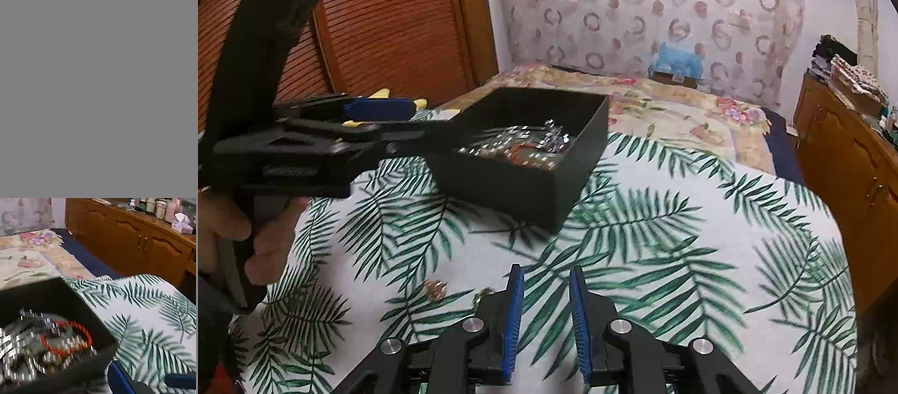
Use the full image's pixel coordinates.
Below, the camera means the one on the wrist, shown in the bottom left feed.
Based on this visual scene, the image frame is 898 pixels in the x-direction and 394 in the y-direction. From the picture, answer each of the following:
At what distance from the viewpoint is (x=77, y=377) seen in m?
0.174

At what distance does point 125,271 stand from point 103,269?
0.605m

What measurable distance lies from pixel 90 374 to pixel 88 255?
1.038 m

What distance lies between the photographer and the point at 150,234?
4.388ft

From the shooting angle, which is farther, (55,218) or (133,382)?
(55,218)

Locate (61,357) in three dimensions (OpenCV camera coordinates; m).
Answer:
(-0.035, 0.062, 0.185)

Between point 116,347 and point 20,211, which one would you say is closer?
point 116,347

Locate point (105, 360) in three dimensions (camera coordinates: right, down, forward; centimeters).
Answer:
(0.9, 6.3, 18.5)

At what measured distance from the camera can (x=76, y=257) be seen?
111.3 cm

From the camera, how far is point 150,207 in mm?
1592

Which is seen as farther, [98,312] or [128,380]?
[98,312]

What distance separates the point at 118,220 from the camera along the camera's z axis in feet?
5.044

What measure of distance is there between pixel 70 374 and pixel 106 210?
5.505 feet

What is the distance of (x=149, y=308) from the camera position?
0.339 metres

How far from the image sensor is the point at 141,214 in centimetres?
150.4

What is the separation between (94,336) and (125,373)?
0.111m

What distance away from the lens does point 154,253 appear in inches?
53.02
